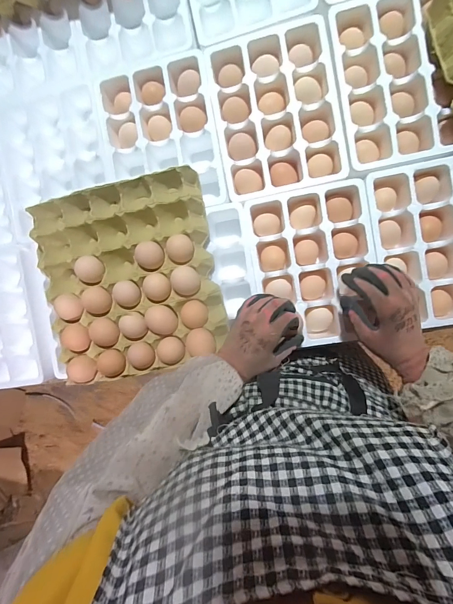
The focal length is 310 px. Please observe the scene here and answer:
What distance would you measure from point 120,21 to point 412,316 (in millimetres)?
634

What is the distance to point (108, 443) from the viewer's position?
0.325 m

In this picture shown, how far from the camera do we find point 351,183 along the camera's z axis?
1.561 ft

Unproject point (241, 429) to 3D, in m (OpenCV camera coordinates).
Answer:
(0.015, 0.127, 0.313)

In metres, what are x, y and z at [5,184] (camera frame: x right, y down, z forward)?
(-0.381, -0.202, 0.541)

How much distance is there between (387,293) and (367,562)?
0.306m

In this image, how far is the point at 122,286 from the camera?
47.9 cm

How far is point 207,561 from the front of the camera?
0.174 metres

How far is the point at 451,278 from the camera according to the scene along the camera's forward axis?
0.472 metres

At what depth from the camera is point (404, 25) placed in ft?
1.594

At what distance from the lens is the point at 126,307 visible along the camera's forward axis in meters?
0.491

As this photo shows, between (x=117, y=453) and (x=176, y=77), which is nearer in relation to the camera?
(x=117, y=453)

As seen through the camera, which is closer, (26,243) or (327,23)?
(327,23)

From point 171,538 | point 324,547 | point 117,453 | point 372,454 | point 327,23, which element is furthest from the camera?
point 327,23

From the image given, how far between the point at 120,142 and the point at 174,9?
0.218m

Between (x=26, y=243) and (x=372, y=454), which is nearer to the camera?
(x=372, y=454)

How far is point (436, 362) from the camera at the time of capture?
1.235ft

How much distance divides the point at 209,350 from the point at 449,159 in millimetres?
448

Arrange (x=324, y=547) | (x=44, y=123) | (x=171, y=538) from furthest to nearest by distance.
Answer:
(x=44, y=123)
(x=171, y=538)
(x=324, y=547)

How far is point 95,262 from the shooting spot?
48.7cm

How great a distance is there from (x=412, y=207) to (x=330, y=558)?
46.5 centimetres

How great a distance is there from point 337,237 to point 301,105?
0.206m

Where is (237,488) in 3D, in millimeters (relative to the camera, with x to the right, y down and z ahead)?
(8, 126, 212)
